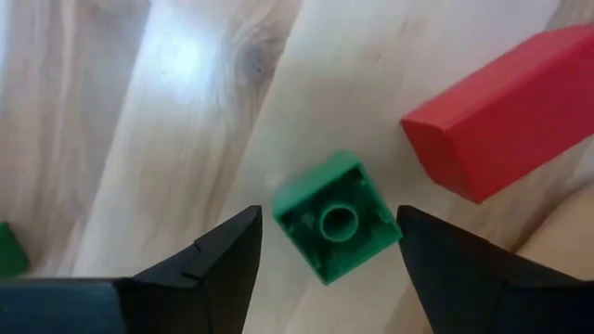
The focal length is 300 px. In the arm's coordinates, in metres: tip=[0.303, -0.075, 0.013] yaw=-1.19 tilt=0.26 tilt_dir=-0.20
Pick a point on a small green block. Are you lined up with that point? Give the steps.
Small green block: at (336, 218)
Spot straight below the gripper: (327, 222)
Offset right in the picture ≈ 0.001 m
Offset up in the picture ≈ 0.004 m
Picture right, in the arm's axes = (cos(yaw), sin(yaw)) = (cos(-1.19), sin(-1.19)) = (0.372, -0.928)
Picture up, in the arm's axes = (-sin(yaw), cos(yaw)) = (0.928, 0.372)
Move = offset right × picture right + offset up × picture up = 0.001 × (0.372, -0.928) + 0.004 × (0.928, 0.372) = (0.004, 0.001) m
Target = tip + move = (0.303, -0.075) + (0.004, 0.001) = (0.307, -0.074) m
Length of the move = √(0.004² + 0.001²) = 0.004 m
Lined up (within 0.02 m)? 0.004 < 0.02, so yes
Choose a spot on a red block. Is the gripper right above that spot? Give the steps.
Red block: at (502, 106)
Spot straight below the gripper: (327, 222)
Offset right in the picture ≈ 0.048 m
Offset up in the picture ≈ 0.041 m
Picture right, in the arm's axes = (cos(yaw), sin(yaw)) = (cos(-1.19), sin(-1.19)) = (0.372, -0.928)
Picture up, in the arm's axes = (-sin(yaw), cos(yaw)) = (0.928, 0.372)
Move = offset right × picture right + offset up × picture up = 0.048 × (0.372, -0.928) + 0.041 × (0.928, 0.372) = (0.056, -0.029) m
Target = tip + move = (0.303, -0.075) + (0.056, -0.029) = (0.359, -0.104) m
Length of the move = √(0.056² + (-0.029)²) = 0.063 m
Lined up (within 0.02 m)? 0.063 ≥ 0.02, so no
